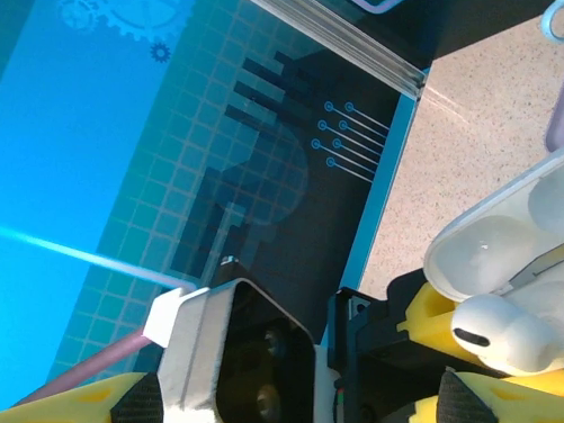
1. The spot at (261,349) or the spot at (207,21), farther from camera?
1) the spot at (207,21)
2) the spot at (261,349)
1)
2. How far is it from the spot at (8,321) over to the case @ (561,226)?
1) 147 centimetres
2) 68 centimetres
2)
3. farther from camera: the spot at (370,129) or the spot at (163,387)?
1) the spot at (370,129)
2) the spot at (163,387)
1)
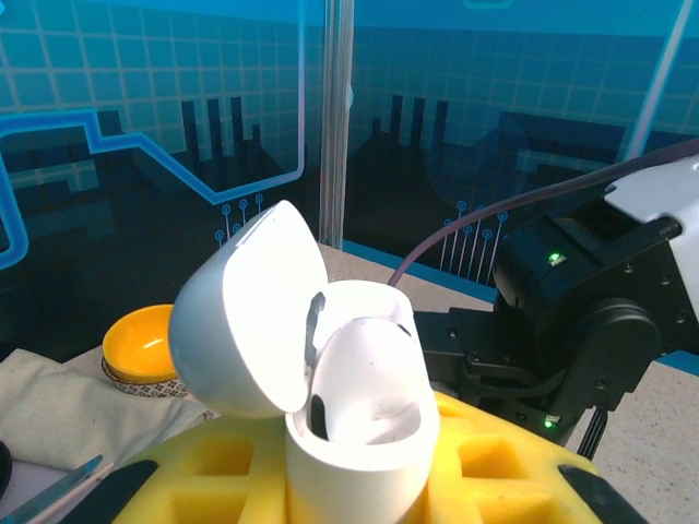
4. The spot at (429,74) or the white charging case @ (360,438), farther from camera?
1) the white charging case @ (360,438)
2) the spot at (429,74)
2)
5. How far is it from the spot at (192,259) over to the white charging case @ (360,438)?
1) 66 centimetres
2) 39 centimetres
1)
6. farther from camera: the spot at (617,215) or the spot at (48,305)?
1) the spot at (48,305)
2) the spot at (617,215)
1)
